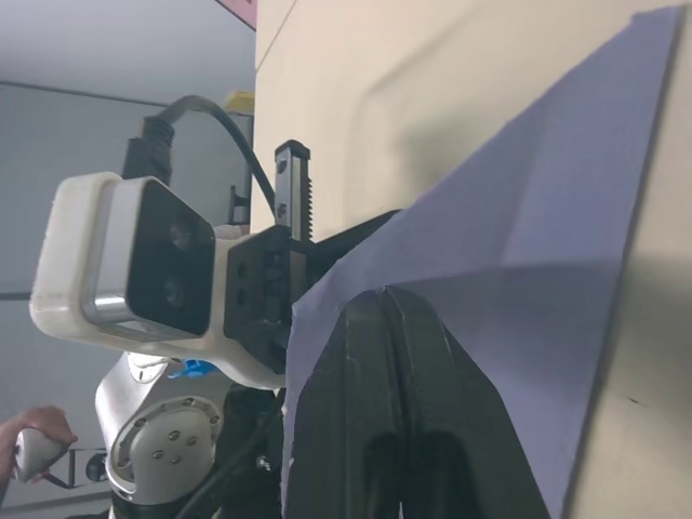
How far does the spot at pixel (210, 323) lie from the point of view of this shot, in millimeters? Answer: 154 millimeters.
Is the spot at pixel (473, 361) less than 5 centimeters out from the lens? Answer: No.
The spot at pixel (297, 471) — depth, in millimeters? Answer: 54 millimeters.
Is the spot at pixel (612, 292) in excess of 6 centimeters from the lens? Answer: Yes.
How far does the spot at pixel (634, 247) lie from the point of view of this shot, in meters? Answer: 0.101 meters.
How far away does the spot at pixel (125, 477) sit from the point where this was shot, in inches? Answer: 9.4 inches.
